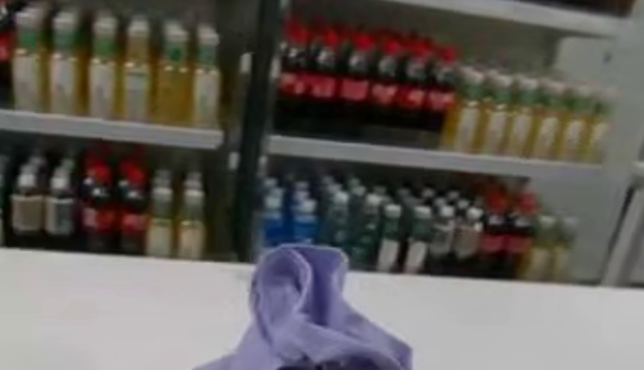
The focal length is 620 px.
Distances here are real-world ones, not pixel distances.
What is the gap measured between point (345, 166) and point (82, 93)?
2.355 feet

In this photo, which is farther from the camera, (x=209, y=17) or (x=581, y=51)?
(x=581, y=51)

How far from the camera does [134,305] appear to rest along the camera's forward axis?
0.485 m

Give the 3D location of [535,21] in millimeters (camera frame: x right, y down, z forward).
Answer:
(487, -374, 1472)

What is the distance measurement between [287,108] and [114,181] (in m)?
0.428

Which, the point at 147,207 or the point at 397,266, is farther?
the point at 397,266

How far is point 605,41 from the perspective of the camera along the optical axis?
1.686m

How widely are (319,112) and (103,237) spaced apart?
0.566 meters

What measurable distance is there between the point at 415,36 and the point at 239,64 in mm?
610

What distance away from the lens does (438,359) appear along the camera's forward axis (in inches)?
19.46

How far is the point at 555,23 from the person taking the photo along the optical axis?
4.886ft

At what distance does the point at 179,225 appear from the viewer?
1399mm

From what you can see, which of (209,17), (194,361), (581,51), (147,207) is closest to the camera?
(194,361)

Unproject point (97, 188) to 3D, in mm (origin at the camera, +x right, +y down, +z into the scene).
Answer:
(-494, 8, 1319)

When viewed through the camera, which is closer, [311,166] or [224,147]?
[224,147]

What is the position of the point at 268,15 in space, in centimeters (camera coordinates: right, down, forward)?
(-10.6, -32.6, 120.9)

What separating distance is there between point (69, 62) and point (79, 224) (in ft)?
1.168

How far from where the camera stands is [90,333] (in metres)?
0.439

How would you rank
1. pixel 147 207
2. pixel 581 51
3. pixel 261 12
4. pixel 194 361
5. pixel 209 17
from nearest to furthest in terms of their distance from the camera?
pixel 194 361, pixel 261 12, pixel 147 207, pixel 209 17, pixel 581 51

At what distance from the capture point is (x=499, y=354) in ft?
1.704

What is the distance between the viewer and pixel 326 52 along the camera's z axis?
138.7 cm

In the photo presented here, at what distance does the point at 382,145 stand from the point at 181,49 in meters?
0.496

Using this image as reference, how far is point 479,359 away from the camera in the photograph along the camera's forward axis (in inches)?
19.93
